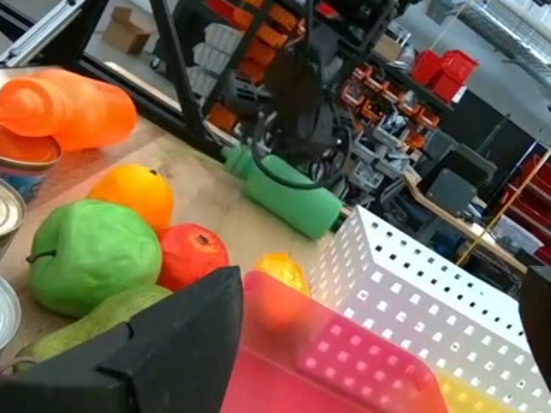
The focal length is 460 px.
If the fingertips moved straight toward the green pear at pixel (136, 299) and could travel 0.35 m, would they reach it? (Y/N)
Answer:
Y
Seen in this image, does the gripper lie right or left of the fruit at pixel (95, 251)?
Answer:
right
